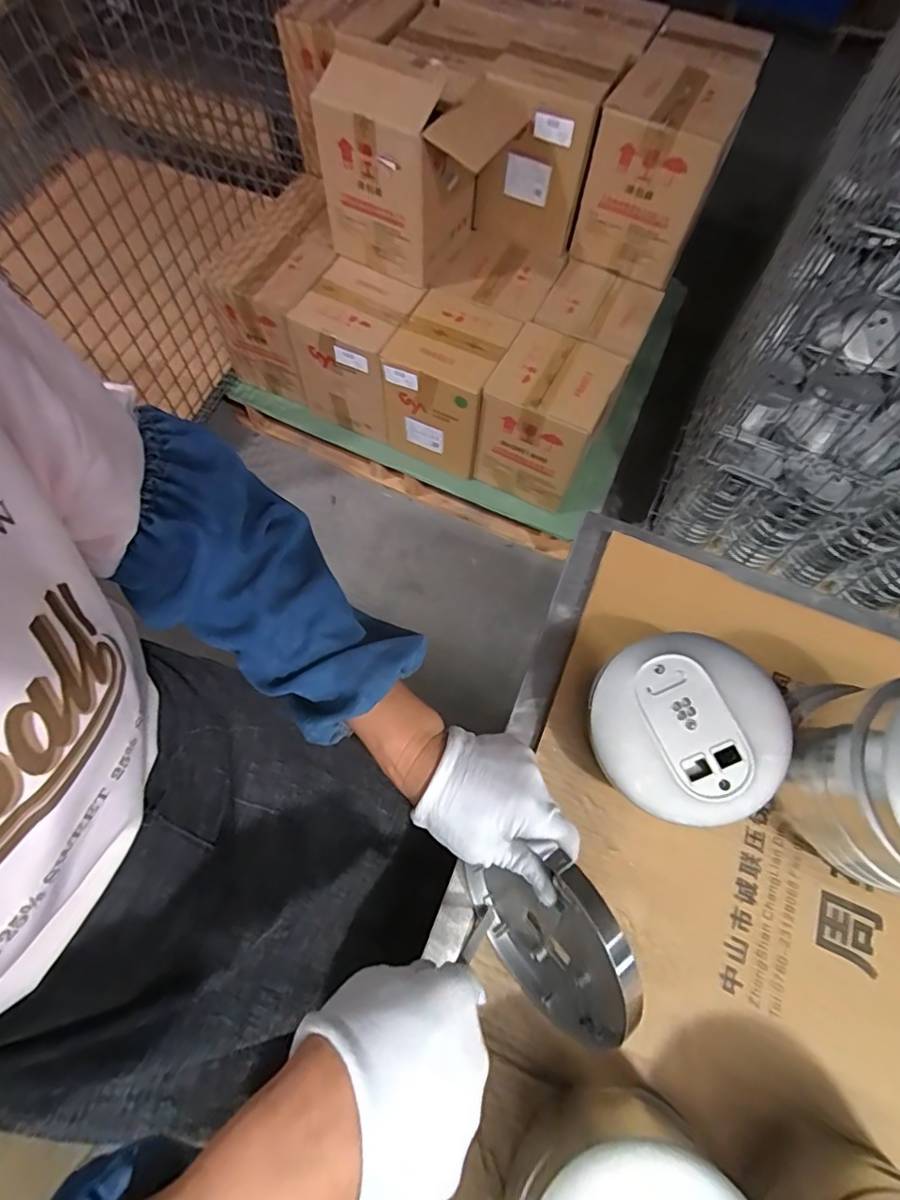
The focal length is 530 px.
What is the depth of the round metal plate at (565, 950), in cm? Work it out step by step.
Opposite edges: (496, 867), (610, 1050)
True size ≈ 13.7 cm
Apparent size = √((610 − 496)² + (1050 − 867)²) = 216 px
Depth = focal length × true size ÷ apparent size = 530 × 13.7 ÷ 216 = 33.6 cm
